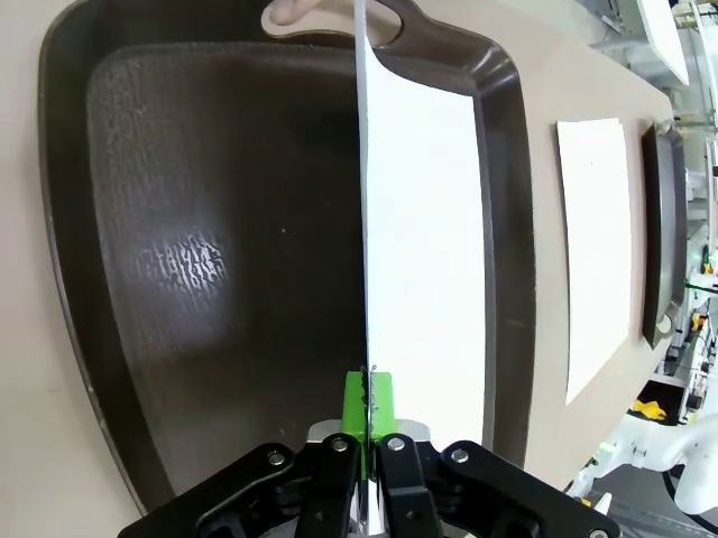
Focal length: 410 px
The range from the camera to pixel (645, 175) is 20.4 inches.
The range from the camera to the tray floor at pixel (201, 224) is 6.8 inches.
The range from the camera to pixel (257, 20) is 6.5 inches.
